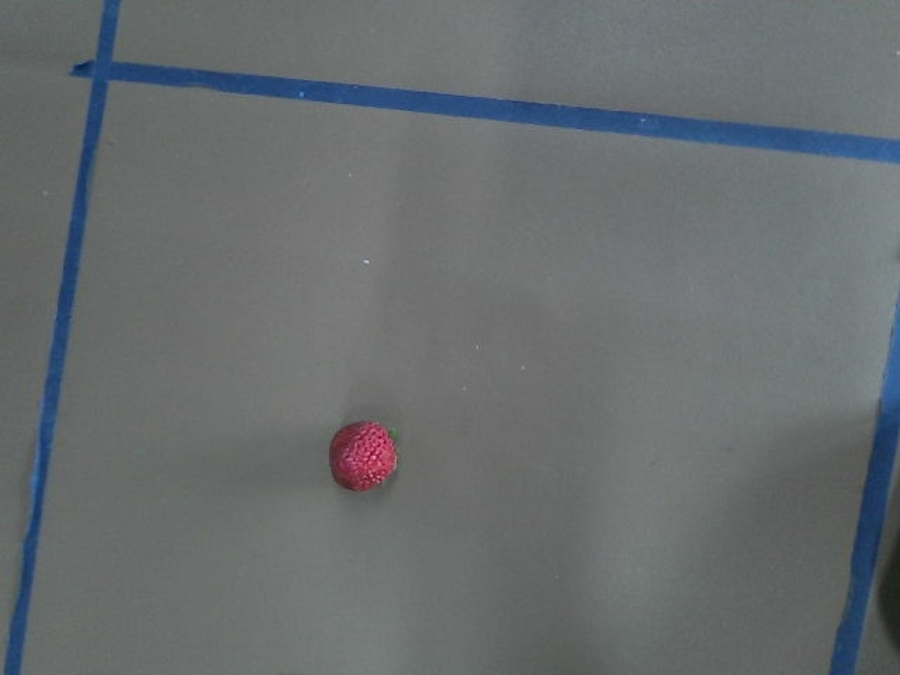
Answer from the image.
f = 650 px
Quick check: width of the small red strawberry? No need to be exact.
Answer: 3 centimetres.
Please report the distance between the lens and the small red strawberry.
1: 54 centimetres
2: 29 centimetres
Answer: 2
